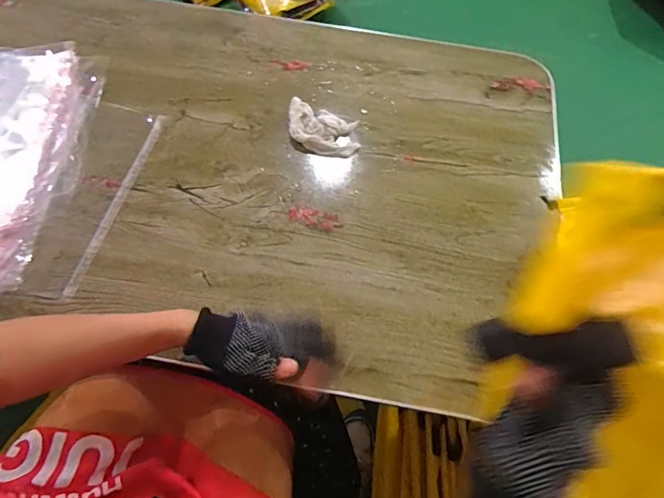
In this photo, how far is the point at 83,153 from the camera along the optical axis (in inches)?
24.47

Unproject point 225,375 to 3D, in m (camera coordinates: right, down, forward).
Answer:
(-0.132, 0.157, 0.540)

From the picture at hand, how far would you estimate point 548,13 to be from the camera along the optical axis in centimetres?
153.9

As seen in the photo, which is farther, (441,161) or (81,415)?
(441,161)

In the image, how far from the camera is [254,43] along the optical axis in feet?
2.384

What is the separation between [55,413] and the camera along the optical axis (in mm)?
511

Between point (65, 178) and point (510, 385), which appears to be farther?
point (65, 178)

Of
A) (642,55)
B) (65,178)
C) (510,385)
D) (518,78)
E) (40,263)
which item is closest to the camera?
(510,385)

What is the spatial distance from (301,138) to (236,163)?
101 millimetres

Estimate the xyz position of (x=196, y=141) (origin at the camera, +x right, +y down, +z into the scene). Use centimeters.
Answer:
(-19.9, -15.7, 64.2)

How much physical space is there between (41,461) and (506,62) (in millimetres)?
860

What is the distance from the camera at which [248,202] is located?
23.52 inches

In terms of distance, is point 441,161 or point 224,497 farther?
point 441,161

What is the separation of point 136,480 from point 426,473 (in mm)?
480

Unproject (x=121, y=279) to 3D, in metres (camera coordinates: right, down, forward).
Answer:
(-0.261, 0.038, 0.542)

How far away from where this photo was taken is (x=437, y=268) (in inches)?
22.22

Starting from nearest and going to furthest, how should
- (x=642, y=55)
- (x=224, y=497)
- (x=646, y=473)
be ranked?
(x=646, y=473)
(x=224, y=497)
(x=642, y=55)

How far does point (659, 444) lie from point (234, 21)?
2.634ft

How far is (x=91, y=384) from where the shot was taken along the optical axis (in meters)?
0.523

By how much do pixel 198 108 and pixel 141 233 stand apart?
222 mm

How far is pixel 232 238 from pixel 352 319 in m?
0.189

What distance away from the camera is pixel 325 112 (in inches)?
25.89

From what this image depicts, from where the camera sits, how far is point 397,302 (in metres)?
0.541
